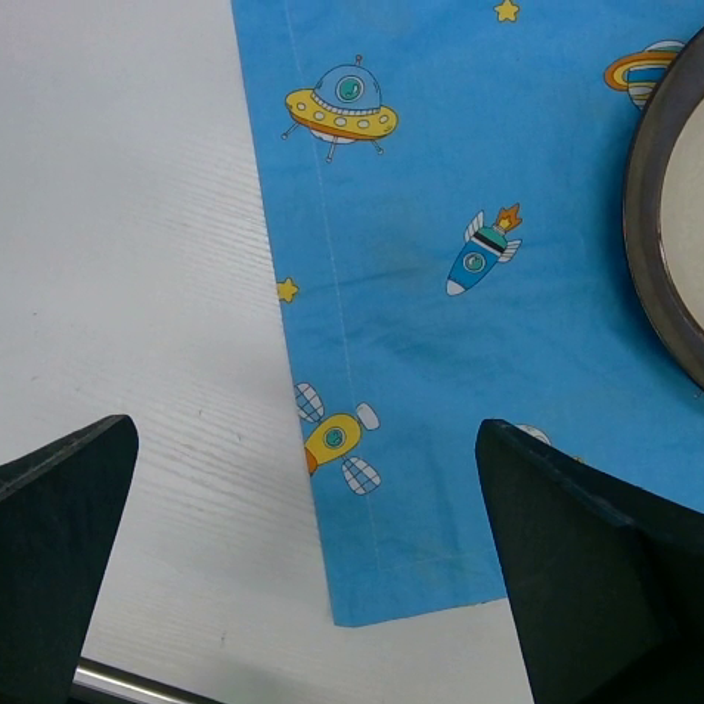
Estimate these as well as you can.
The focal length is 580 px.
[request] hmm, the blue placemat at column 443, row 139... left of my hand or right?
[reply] That's right.
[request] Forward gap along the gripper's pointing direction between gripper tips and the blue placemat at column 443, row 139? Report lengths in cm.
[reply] The blue placemat at column 443, row 139: 19.3 cm.
